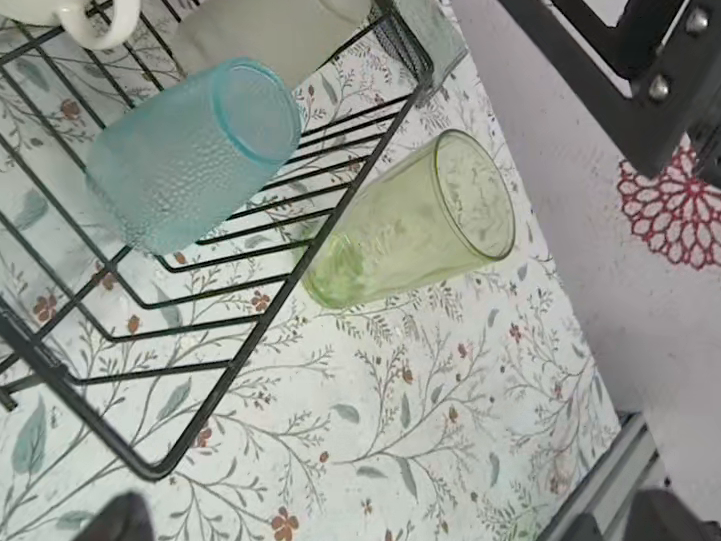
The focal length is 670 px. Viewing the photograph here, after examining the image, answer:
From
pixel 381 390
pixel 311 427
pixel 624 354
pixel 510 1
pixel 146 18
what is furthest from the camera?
pixel 624 354

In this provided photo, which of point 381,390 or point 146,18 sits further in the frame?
point 381,390

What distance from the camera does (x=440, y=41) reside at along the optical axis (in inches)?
28.18

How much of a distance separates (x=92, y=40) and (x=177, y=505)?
23.1 centimetres

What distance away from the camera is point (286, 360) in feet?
1.50

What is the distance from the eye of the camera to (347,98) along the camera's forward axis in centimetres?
58.7

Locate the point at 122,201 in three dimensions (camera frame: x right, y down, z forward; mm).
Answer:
(-120, -35, 347)

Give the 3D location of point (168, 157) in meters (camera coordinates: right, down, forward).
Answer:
(-0.091, -0.053, 0.324)

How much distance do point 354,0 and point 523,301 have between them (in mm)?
399

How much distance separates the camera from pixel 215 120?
307 millimetres

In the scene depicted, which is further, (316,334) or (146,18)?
(316,334)

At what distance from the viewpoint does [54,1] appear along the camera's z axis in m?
0.33

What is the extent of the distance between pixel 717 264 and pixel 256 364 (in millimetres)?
555

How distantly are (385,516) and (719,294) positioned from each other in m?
0.48

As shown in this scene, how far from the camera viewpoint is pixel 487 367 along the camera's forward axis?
0.62 meters

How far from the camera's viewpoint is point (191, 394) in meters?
0.40

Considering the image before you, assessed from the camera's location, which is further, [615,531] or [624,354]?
[624,354]

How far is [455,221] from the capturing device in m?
0.39

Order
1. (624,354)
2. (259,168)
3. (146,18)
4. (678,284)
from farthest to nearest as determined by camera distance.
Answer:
1. (624,354)
2. (678,284)
3. (146,18)
4. (259,168)

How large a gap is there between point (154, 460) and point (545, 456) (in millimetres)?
386

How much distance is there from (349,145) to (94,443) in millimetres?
298

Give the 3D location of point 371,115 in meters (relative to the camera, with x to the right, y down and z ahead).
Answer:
(0.009, -0.136, 0.604)

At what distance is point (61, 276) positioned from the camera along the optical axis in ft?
1.20
